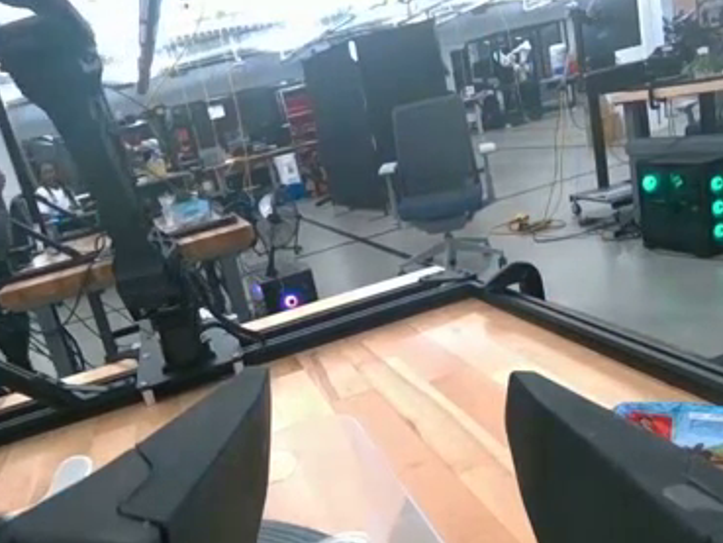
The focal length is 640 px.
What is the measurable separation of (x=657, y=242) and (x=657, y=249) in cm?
5.4

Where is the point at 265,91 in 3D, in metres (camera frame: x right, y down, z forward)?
(-0.777, -1.442, 5.070)

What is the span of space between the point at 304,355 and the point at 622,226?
3839mm

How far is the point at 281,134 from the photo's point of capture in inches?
201.51

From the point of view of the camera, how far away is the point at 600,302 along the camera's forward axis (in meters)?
3.11

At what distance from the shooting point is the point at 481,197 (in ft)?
11.69

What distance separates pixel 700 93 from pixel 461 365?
3.43 meters

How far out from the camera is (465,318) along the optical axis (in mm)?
751

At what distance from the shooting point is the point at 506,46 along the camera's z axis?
16.593ft

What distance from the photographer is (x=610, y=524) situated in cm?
7.3

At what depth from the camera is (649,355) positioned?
0.53 m

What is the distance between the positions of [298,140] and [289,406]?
4.70m

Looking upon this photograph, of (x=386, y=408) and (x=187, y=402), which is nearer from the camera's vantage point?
(x=386, y=408)

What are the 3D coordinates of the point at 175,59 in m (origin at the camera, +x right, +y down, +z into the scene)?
(-1.467, -1.659, 4.929)

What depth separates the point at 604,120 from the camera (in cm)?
478.0

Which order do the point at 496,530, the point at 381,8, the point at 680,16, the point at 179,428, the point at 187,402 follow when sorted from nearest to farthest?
1. the point at 179,428
2. the point at 496,530
3. the point at 187,402
4. the point at 680,16
5. the point at 381,8

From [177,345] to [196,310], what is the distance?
1.90 inches

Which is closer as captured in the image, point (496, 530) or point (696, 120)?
point (496, 530)

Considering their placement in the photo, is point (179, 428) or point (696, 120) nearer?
point (179, 428)

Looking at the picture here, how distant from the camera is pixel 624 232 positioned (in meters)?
4.16

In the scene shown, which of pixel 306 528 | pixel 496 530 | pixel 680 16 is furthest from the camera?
pixel 680 16

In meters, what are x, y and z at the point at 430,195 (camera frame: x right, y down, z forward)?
(0.381, -0.428, 3.587)

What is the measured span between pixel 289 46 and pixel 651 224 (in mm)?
3033
